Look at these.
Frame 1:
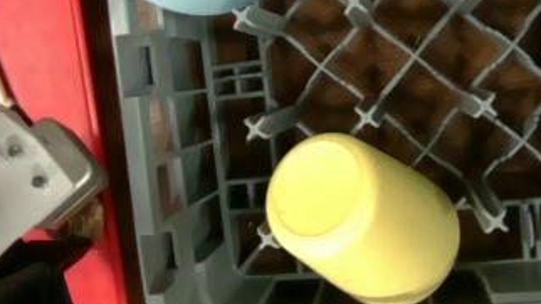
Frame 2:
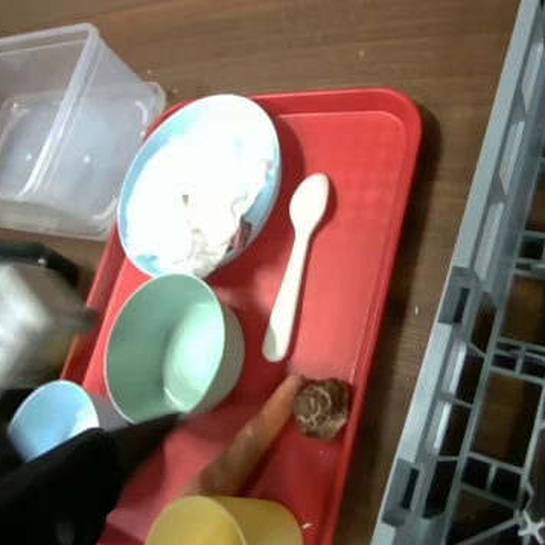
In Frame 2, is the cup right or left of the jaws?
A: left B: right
A
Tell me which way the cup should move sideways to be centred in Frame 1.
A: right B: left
B
